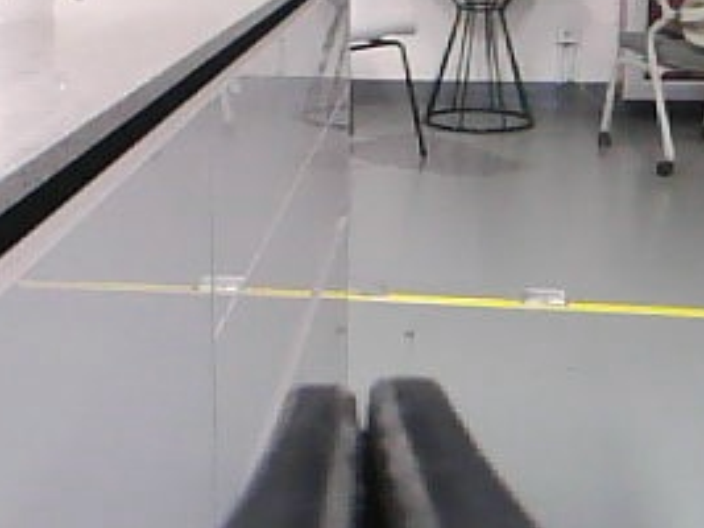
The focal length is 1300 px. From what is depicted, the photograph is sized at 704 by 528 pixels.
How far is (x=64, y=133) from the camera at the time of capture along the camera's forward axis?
25.94 inches

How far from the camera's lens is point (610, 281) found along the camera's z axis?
11.846 ft

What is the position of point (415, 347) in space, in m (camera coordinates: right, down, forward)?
(0.148, 0.194, 3.114)

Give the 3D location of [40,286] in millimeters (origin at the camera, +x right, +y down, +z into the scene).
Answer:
(-149, 11, 623)

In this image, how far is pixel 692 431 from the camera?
8.798 ft

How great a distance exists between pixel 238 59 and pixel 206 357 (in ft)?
0.956

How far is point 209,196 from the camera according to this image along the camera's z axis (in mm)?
1011

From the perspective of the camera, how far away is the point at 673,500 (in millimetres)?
2398

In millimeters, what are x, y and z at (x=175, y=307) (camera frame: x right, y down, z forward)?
(-123, 31, 910)

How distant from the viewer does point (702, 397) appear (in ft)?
9.352

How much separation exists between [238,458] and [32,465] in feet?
1.962

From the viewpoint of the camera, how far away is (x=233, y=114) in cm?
110.6

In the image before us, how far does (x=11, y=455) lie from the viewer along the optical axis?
600 mm

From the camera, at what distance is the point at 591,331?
10.598 ft

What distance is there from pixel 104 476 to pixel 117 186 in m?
0.165

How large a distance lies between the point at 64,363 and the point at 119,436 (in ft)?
0.400
